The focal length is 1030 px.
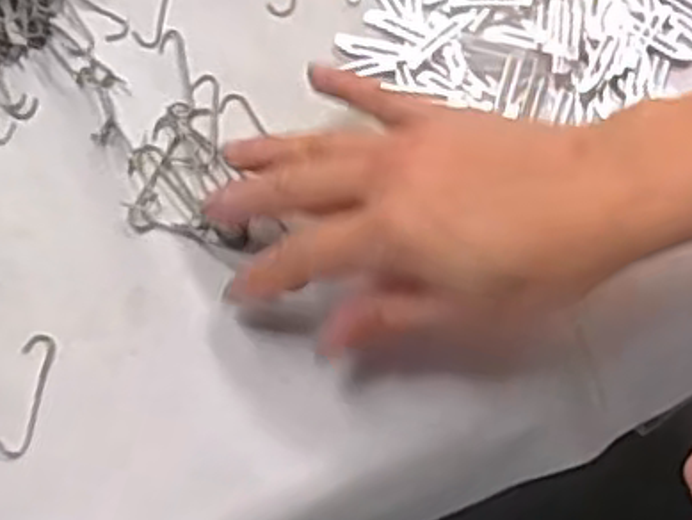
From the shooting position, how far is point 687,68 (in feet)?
1.313

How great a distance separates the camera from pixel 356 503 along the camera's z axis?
381 mm

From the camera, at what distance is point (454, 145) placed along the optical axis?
1.097ft

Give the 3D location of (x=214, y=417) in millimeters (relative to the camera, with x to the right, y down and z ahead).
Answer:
(-46, 56, 384)

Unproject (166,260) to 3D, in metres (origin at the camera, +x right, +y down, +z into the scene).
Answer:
(-0.067, -0.001, 0.404)

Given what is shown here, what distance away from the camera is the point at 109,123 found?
42.1cm

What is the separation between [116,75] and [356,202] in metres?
0.140

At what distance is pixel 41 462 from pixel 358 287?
0.135 m

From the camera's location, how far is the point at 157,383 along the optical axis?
391 millimetres

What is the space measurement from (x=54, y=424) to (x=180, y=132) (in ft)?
0.392

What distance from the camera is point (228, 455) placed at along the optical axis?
1.248 feet

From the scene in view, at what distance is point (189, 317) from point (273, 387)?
4.2 centimetres

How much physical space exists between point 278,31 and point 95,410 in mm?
166

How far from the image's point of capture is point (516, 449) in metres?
0.384

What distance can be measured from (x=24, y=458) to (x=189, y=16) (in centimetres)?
18.4

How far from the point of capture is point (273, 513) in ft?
1.239

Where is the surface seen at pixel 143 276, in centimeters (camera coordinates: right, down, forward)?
(-7.5, 0.6, 40.4)

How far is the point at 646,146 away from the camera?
11.99 inches
